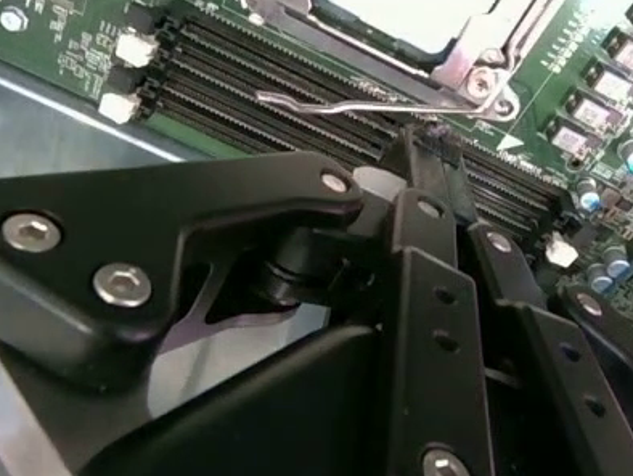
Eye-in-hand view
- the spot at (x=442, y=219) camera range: 12.1cm
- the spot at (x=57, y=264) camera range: 7.4cm
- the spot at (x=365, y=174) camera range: 13.4cm
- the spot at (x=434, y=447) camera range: 6.7cm
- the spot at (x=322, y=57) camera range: 19.2cm
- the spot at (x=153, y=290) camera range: 7.6cm
